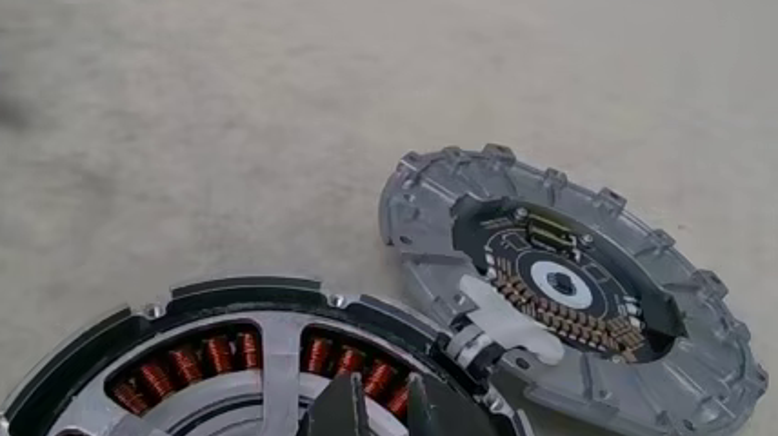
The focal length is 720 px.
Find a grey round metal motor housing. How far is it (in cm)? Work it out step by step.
Pixel: (655, 366)
Opposite edges: (380, 203), (764, 388)
Apparent size = sqrt((764 - 380)**2 + (388 - 203)**2) = 426 px
True size ~ 8.9 cm
Depth = focal length * true size / apparent size = 720 * 8.9 / 426 = 15.0 cm
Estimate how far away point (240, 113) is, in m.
0.204
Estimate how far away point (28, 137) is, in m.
0.185
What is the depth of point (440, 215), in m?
0.161
